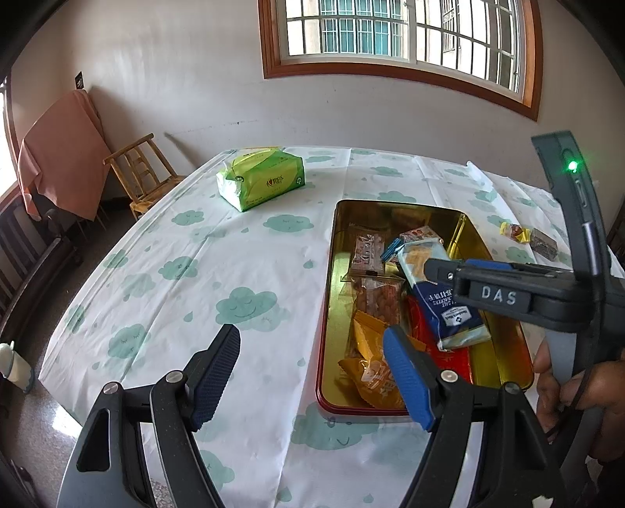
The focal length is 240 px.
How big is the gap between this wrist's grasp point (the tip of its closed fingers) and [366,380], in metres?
0.059

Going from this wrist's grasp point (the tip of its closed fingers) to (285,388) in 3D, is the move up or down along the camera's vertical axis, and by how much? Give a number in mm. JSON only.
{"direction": "down", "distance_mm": 67}

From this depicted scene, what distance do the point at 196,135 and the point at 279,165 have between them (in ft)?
4.259

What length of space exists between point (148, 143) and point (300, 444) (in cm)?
175.4

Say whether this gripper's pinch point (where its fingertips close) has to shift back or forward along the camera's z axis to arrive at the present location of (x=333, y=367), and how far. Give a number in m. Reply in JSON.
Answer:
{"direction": "forward", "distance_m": 0.059}

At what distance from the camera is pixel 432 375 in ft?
0.243

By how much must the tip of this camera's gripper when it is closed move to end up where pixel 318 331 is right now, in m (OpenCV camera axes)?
(0.007, 0.027, 0.088)

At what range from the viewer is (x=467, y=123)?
2.942 ft

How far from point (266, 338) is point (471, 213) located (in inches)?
15.55

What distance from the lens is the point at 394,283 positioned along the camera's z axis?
21.9 centimetres

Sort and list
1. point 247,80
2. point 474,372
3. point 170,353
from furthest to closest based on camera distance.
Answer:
point 247,80, point 170,353, point 474,372

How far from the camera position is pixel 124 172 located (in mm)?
1106

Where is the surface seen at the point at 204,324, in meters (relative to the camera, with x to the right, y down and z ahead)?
(-0.111, 0.061, 0.226)

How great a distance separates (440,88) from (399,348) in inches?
51.66

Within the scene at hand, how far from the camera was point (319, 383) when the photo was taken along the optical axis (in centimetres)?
13.7

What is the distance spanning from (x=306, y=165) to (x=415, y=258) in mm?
372

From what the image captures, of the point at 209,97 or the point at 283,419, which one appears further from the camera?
the point at 209,97

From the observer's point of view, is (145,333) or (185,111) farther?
(185,111)

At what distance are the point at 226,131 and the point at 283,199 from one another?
116.9 centimetres

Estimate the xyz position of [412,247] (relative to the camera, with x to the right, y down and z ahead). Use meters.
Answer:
(0.104, -0.018, 0.231)

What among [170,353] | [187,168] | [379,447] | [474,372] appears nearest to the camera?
[379,447]

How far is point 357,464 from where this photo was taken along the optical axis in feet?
0.430

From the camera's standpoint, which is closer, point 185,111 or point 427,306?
point 427,306

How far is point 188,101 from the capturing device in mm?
1084

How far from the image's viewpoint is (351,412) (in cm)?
12.5

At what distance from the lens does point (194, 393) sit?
65 mm

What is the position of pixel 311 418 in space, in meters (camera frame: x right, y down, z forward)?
(0.000, 0.120, 0.161)
